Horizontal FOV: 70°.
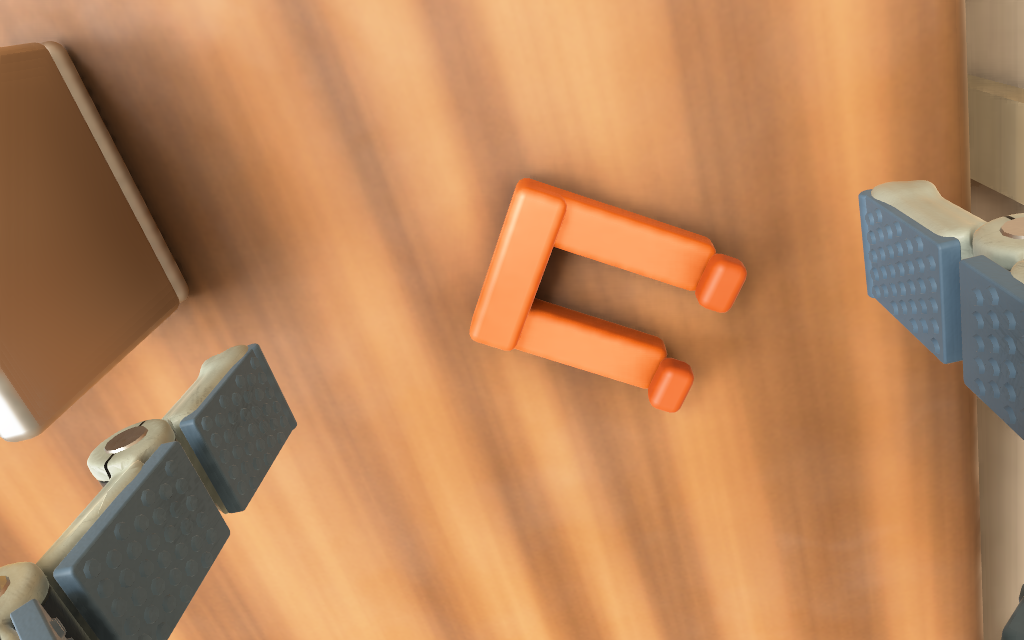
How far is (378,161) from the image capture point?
212 mm

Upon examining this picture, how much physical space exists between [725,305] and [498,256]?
0.211 feet

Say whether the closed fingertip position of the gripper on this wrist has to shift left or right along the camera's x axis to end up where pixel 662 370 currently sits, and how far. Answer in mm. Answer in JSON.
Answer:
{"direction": "right", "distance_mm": 35}

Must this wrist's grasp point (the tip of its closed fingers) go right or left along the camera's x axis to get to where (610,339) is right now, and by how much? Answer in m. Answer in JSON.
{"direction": "right", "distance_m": 0.020}

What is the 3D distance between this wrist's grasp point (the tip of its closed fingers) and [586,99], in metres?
0.07

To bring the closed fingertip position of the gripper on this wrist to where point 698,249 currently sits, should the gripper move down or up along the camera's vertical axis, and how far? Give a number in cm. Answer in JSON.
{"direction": "up", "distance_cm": 1.9}

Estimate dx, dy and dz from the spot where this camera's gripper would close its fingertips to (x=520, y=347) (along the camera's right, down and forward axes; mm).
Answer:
(-6, 9, 53)

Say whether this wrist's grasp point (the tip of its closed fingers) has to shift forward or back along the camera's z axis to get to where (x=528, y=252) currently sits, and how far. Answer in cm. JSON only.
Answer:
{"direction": "forward", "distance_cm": 3.6}

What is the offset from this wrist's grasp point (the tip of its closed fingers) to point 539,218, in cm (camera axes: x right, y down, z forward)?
(-0.2, -2.7, 3.1)

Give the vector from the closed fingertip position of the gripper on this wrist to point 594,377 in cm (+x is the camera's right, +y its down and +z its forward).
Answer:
(1.8, 1.9, 6.9)

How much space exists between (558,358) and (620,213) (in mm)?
48

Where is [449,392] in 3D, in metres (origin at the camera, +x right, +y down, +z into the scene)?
(-0.021, 0.024, 0.245)

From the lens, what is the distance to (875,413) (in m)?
0.24

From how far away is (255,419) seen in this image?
16.8cm

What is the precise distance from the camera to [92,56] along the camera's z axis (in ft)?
0.67

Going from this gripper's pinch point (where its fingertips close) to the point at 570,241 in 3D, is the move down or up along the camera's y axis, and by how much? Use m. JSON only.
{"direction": "up", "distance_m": 0.022}

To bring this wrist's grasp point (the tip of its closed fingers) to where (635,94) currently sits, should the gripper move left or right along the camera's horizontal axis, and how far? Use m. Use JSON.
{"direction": "right", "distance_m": 0.025}

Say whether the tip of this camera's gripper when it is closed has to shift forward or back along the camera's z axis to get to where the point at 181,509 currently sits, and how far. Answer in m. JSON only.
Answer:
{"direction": "back", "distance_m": 0.034}

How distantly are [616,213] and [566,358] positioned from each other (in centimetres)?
4.7

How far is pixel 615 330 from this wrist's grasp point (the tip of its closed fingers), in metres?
0.06
